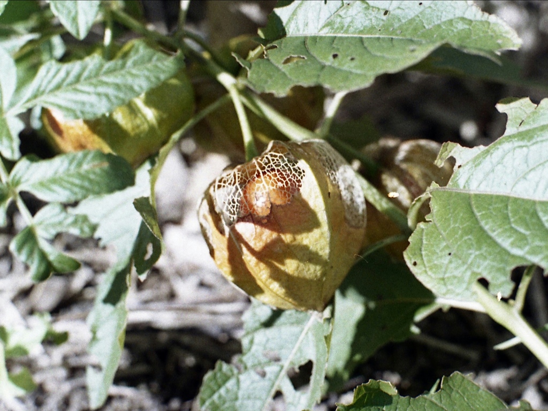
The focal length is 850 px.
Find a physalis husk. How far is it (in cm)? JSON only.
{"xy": [287, 223], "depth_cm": 17.9}
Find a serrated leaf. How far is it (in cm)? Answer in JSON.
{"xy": [99, 81], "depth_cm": 18.7}
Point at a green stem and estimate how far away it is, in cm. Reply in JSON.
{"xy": [274, 119], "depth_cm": 21.1}
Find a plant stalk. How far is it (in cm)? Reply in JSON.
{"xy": [177, 138], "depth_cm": 19.9}
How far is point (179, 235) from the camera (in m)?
0.276
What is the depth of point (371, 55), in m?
0.174
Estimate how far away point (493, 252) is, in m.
0.169
